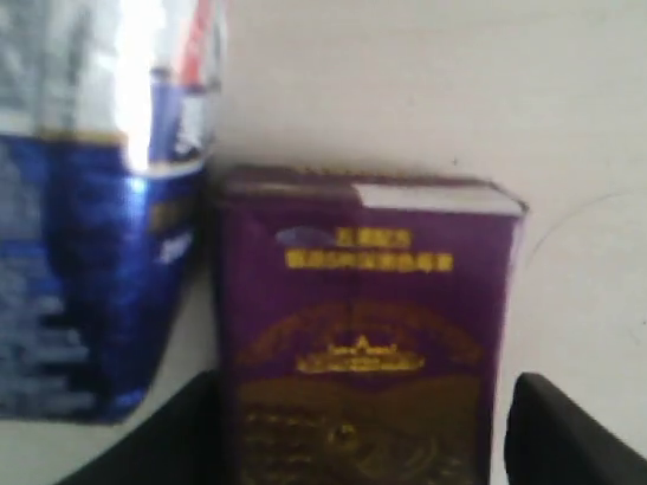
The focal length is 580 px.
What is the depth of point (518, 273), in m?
0.131
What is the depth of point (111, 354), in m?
0.072
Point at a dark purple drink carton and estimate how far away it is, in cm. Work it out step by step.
Location: (368, 272)
Edge pixels: (220, 366), (497, 366)
Size in the image = 497 - 220 = 277 px
Real size ≈ 4.4 cm
Depth = focal length · real size / size in the image = 580 · 4.4 / 277 = 9.2 cm
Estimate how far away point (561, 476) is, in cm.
9.1
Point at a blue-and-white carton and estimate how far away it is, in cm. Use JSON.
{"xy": [96, 237], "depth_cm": 6.7}
